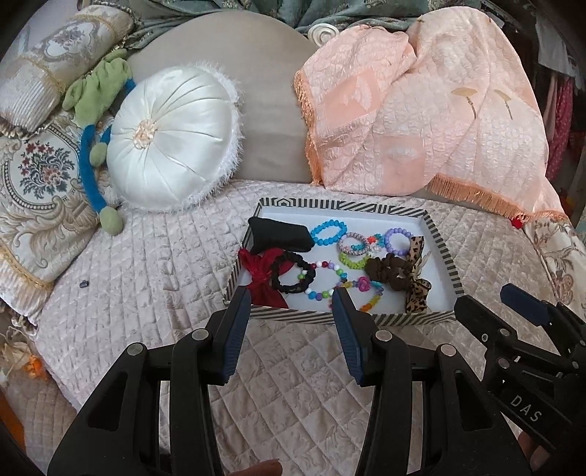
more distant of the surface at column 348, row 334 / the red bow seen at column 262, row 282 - The red bow seen at column 262, row 282
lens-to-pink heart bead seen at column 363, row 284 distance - 30.7 cm
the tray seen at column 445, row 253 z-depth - 31.1 cm
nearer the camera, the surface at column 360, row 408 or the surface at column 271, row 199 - The surface at column 360, row 408
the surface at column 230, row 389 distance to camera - 20.7 cm
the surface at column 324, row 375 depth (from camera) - 22.0 cm
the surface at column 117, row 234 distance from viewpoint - 41.8 cm
